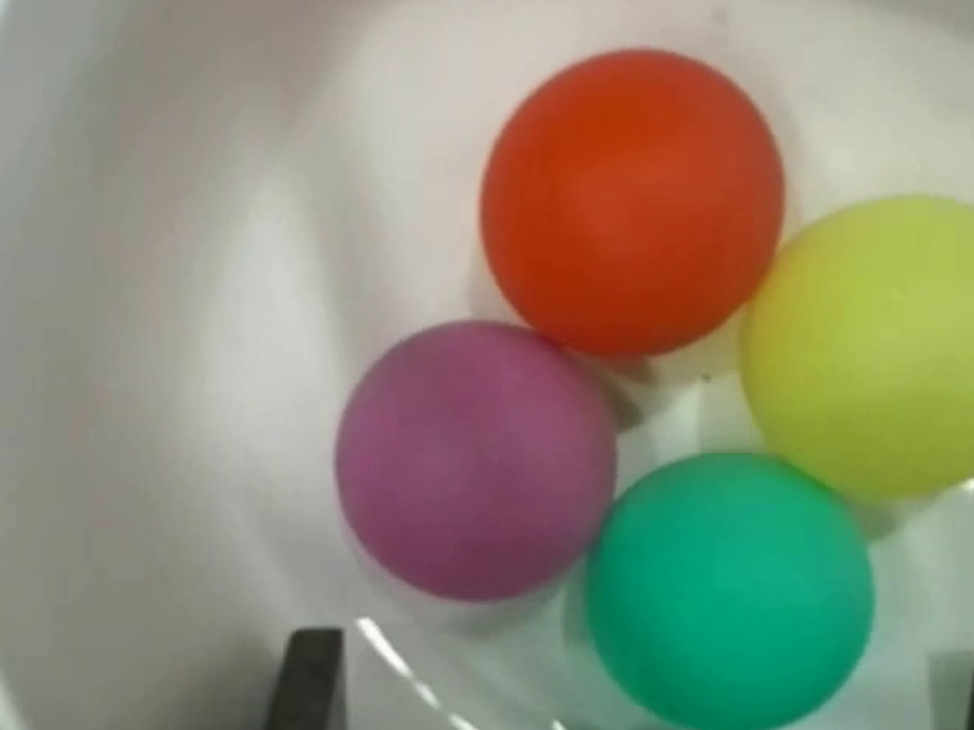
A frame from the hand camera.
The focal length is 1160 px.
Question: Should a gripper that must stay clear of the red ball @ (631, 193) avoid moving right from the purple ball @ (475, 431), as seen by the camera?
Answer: Yes.

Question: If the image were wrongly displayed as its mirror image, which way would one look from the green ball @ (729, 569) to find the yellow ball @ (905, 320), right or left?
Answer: Left.

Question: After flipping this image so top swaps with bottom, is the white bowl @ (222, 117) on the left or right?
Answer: Left.

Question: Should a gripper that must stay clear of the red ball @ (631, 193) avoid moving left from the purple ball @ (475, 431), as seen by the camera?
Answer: No.

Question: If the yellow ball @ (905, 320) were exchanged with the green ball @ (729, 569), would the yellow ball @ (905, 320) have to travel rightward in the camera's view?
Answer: No.

